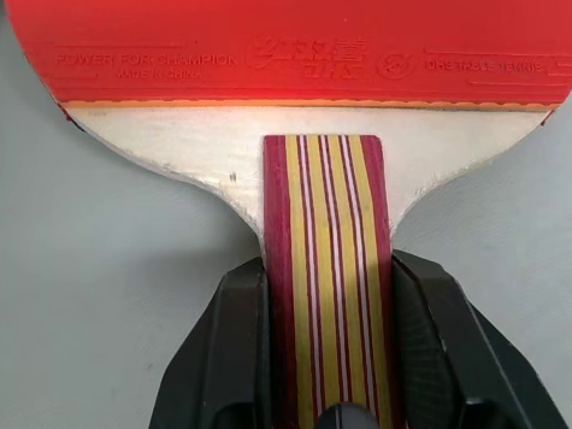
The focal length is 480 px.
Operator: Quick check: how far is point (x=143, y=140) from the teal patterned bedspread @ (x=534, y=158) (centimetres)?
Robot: No teal patterned bedspread visible
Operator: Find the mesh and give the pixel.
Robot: Not in the image
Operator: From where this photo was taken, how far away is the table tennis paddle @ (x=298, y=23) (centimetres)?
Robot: 10.3 cm
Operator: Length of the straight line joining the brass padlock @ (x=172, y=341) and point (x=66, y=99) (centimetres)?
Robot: No brass padlock visible
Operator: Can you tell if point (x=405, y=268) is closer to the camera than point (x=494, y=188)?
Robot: Yes
